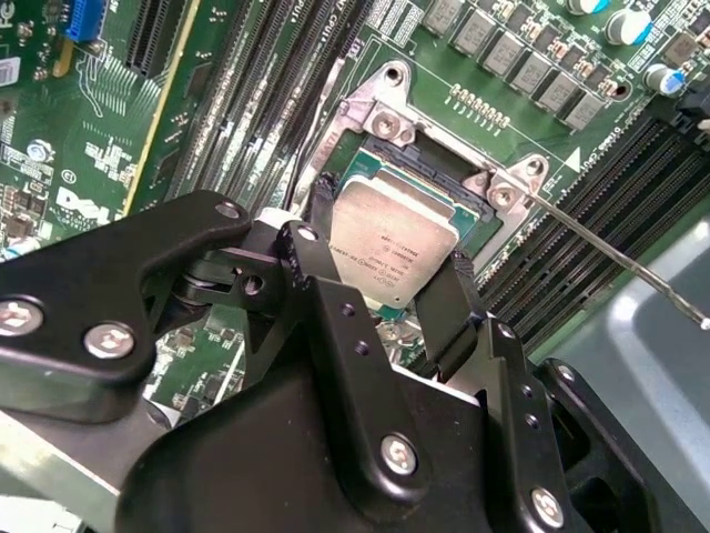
Input: What's the camera depth reading for the thin metal locking lever near (616, 257)? Use cm.
Output: 11
Input: What's the camera depth reading for the surface at (311, 391)? Use cm.
Output: 7
Input: What's the camera depth reading for the cpu near (394, 239)? Use cm.
Output: 14
